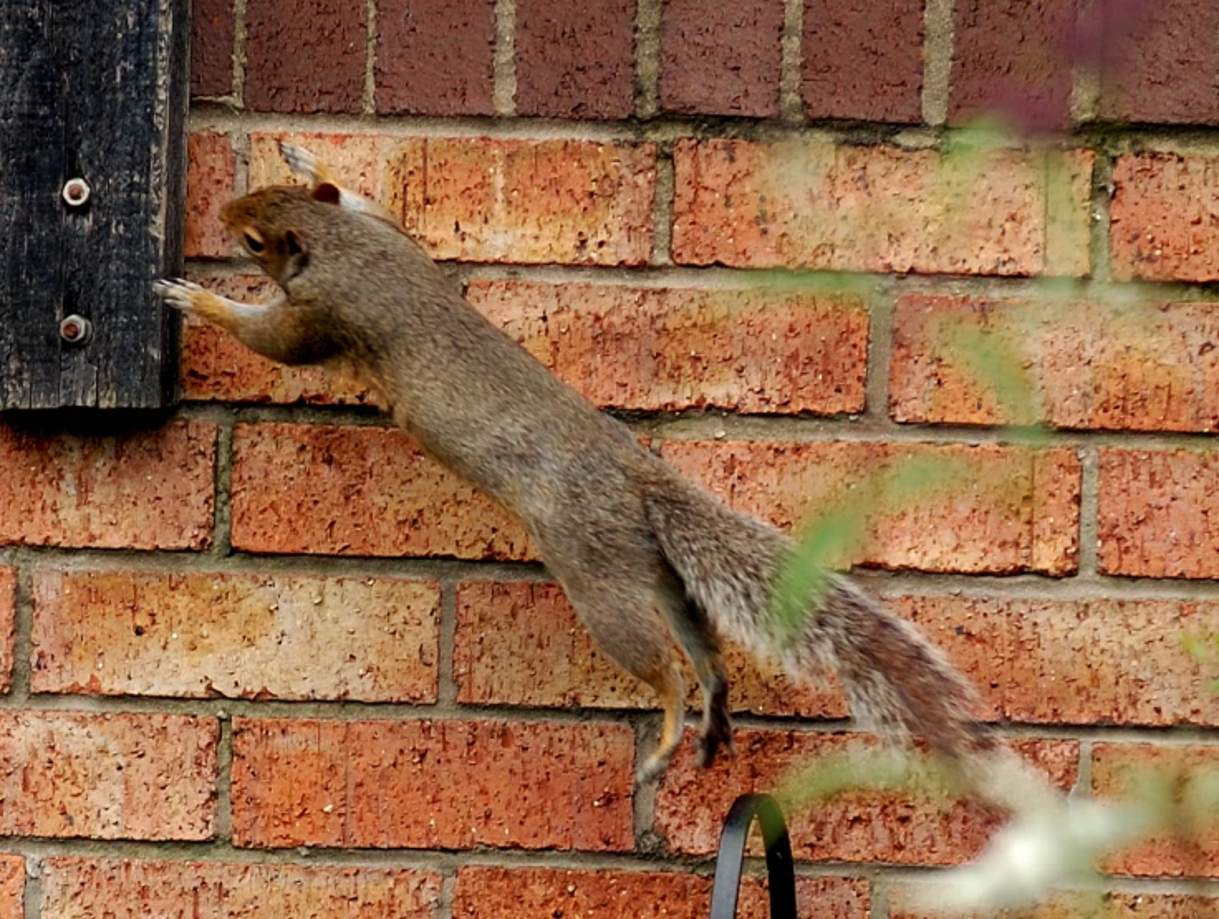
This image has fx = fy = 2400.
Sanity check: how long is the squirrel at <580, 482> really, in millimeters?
~495 mm

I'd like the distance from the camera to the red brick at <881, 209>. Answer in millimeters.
~1247 mm

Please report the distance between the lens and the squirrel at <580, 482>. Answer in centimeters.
~115.9 cm

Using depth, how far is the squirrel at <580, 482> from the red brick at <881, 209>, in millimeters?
~228 mm

